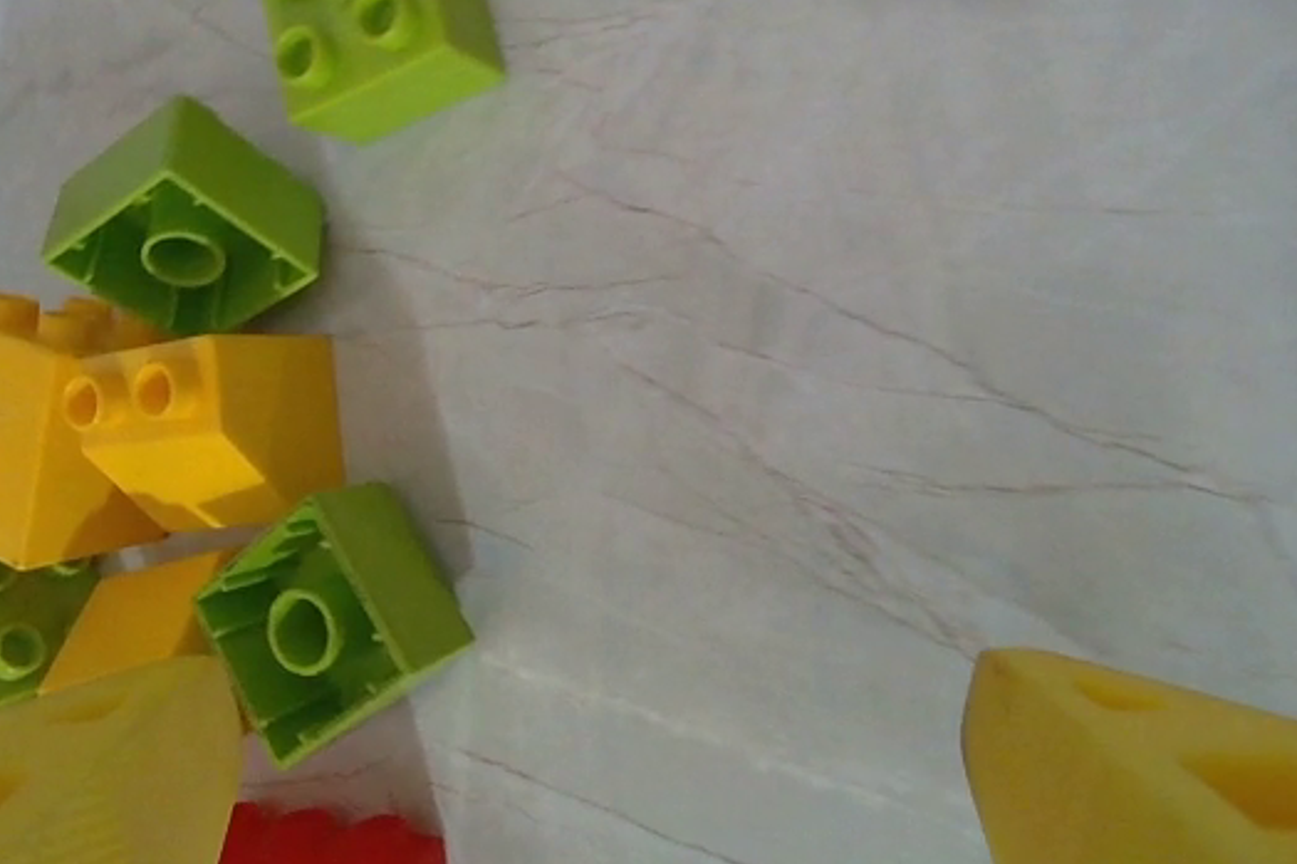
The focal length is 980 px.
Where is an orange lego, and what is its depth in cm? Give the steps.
Location: (8, 483)
Opposite edges: (38, 305), (38, 565)
Span in pixels = 565 − 305 = 260 px
Real span ≈ 4.6 cm
Depth = focal length × real span ÷ span in pixels = 980 × 4.6 ÷ 260 = 17.3 cm
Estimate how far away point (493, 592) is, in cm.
16.1
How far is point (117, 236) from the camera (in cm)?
16.2
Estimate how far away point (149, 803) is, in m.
0.077
